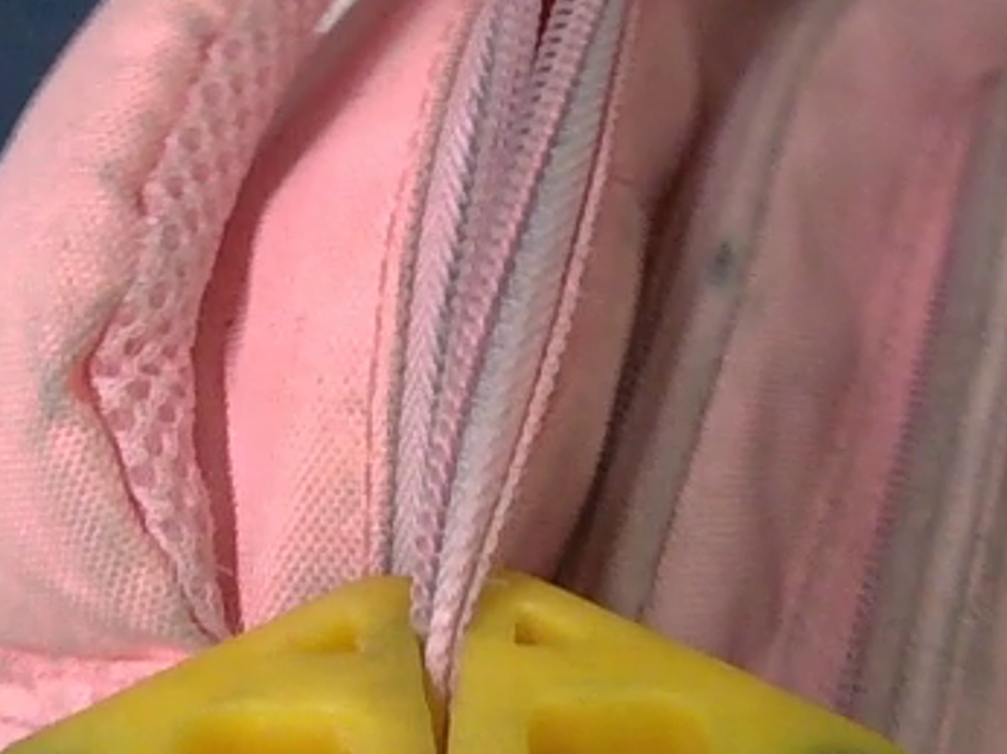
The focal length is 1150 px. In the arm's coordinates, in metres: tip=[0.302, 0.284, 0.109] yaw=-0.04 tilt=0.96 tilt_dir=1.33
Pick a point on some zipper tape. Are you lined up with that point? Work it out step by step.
Zipper tape: at (484, 350)
Spot straight below the gripper: (276, 709)
Error right in the image ≈ 0.000 m
Error up in the image ≈ 0.020 m
Image right, in the arm's axes = (cos(yaw), sin(yaw)) = (cos(-0.04), sin(-0.04)) = (0.999, -0.040)
Image up, in the arm's axes = (-sin(yaw), cos(yaw)) = (0.040, 0.999)
Move = error right × image right + error up × image up = 0.000 × (0.999, -0.040) + 0.020 × (0.040, 0.999) = (0.001, 0.020) m
Goal = tip + move = (0.302, 0.284) + (0.001, 0.020) = (0.303, 0.304) m
Length of the move = √(0.001² + 0.020²) = 0.02002 m
Lined up (within 0.02 m)? 0.02002 ≥ 0.02, so no
